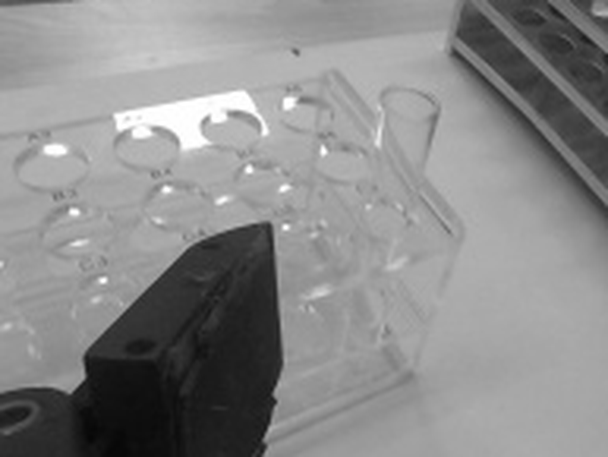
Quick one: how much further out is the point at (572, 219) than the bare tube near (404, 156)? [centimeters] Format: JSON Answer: {"estimate_cm": 12.5}
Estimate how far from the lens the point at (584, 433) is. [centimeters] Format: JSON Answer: {"estimate_cm": 22.3}
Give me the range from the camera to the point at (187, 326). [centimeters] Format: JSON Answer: {"estimate_cm": 7.2}
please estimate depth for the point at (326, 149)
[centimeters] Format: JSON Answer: {"estimate_cm": 20.6}
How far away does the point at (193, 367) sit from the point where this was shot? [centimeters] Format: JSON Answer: {"estimate_cm": 7.1}
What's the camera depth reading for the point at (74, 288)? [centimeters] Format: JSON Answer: {"estimate_cm": 16.7}
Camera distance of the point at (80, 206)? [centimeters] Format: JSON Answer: {"estimate_cm": 18.4}
